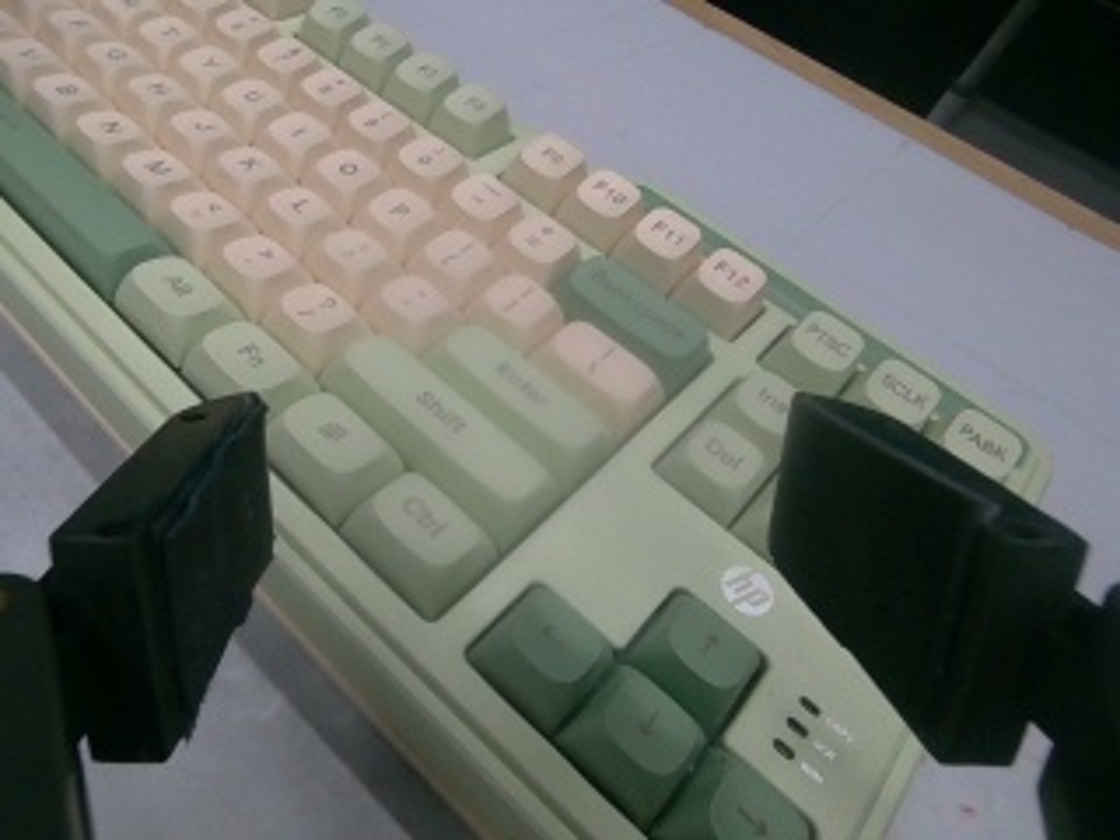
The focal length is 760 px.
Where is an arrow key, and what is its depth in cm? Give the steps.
Location: (614, 684)
Opposite edges: (599, 779), (673, 705)
Apparent span = √((673 − 599)² + (779 − 705)²) = 105 px
Real span ≈ 1.6 cm
Depth = focal length × real span ÷ apparent span = 760 × 1.6 ÷ 105 = 11.6 cm
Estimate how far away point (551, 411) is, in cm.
15.2
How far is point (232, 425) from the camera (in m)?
0.088
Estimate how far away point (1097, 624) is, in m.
0.063
